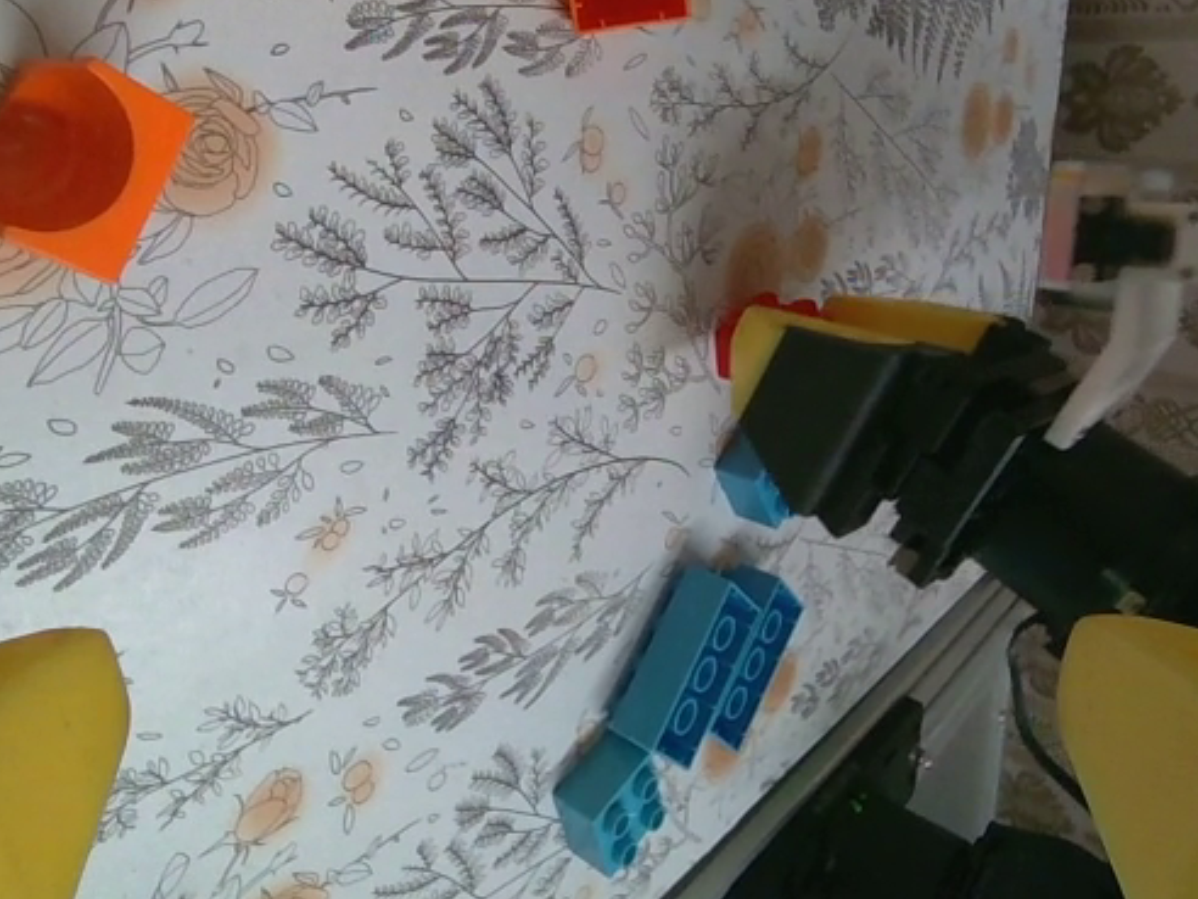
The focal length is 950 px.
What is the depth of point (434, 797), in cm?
27.7
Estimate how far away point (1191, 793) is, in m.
0.075
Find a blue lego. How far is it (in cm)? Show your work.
Position in the image: (605, 797)
Edge pixels: (573, 852), (648, 753)
Size in pixels = √((648 - 573)² + (852 - 753)²) = 124 px
Real size ≈ 4.3 cm
Distance = focal length × real size / size in pixels = 950 × 4.3 / 124 = 32.9 cm
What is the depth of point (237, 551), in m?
0.215
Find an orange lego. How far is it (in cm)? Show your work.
Position in the image: (64, 181)
Edge pixels: (29, 248), (116, 71)
Size in pixels = √((116 - 29)² + (248 - 71)²) = 197 px
Real size ≈ 3.1 cm
Distance = focal length × real size / size in pixels = 950 × 3.1 / 197 = 14.9 cm
